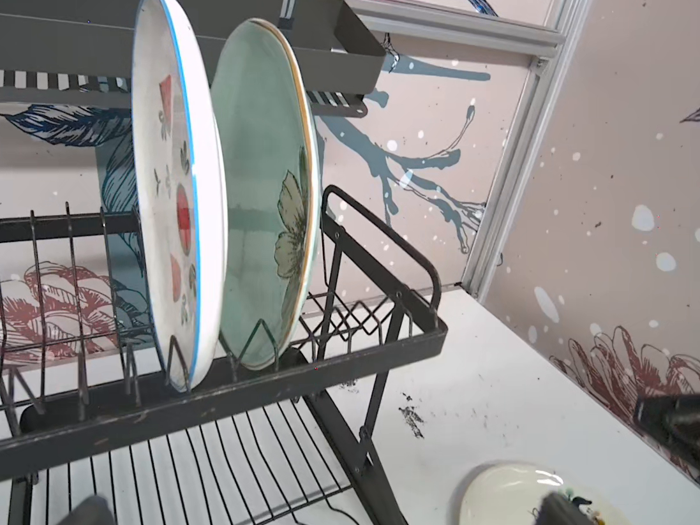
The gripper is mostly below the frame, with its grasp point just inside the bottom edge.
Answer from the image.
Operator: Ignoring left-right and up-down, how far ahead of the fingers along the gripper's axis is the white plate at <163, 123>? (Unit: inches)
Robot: 9.3 in
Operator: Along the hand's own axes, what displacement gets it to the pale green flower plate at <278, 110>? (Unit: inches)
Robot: left by 0.7 in, up by 2.2 in, forward by 6.9 in
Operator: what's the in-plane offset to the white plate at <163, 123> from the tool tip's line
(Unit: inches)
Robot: left by 4.0 in, up by 1.5 in
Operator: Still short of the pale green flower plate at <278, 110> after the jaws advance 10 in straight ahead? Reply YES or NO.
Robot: NO
